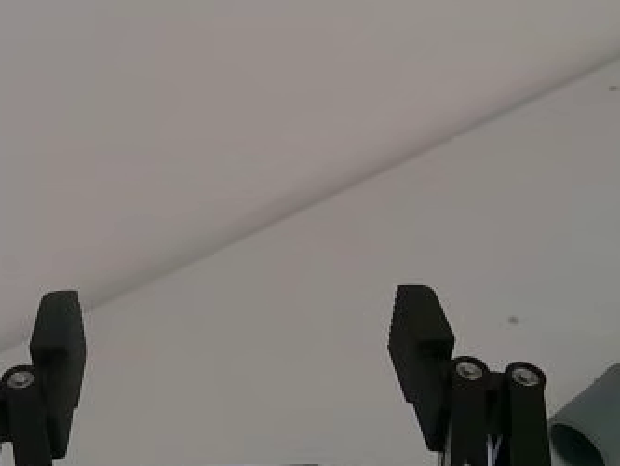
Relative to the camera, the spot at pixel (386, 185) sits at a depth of 45.4 centimeters.
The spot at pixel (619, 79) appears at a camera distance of 57.7 centimeters.
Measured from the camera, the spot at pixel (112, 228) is 39.1 centimeters away.
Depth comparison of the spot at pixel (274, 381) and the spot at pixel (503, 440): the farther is the spot at pixel (274, 381).
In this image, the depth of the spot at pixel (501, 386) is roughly 14.6 centimeters.
